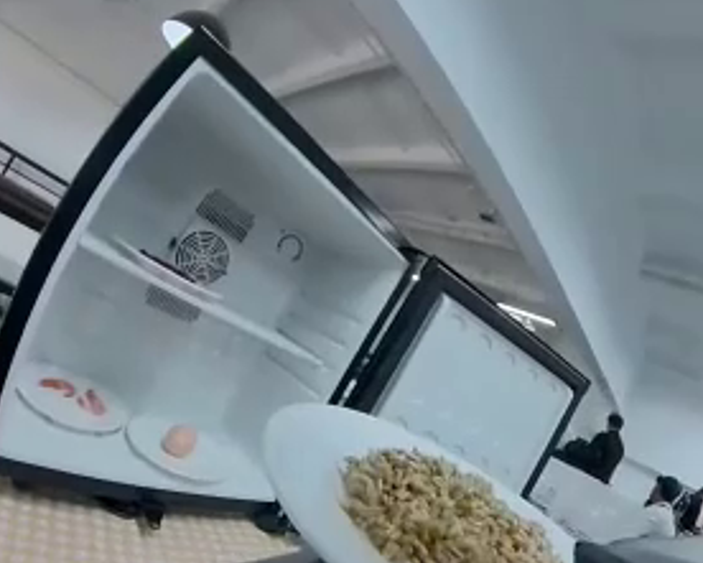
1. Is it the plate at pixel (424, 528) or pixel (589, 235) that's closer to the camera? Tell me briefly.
the plate at pixel (424, 528)
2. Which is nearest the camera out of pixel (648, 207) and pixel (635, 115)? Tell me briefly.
Looks like pixel (635, 115).
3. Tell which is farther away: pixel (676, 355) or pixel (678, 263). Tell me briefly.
My answer is pixel (676, 355).
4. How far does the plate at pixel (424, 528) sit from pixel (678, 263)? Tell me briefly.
About 466 cm apart.
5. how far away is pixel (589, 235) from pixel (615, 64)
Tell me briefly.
Best guess: 126 cm.
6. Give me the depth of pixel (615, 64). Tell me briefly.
I'd say 214 cm.
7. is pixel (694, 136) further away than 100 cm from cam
Yep.
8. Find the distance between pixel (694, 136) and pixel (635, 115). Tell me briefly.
Approximately 49 cm.
